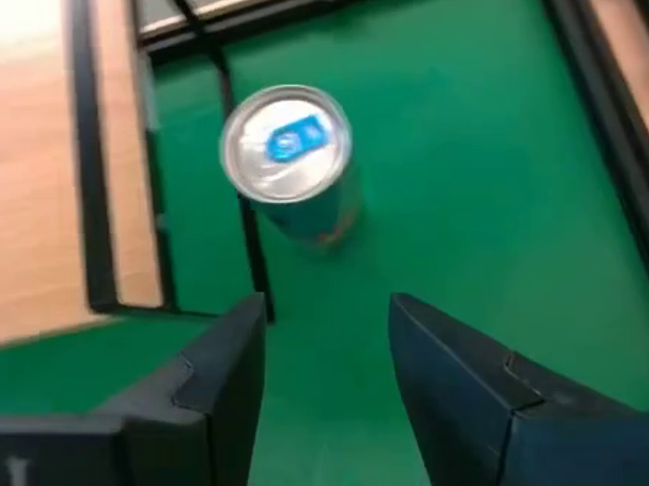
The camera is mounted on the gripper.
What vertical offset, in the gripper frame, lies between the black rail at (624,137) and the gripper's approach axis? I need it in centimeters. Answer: up 1.3 cm
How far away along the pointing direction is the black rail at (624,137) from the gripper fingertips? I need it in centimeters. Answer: ~19.5 cm
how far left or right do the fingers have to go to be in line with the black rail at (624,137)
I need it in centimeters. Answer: right 19.0 cm
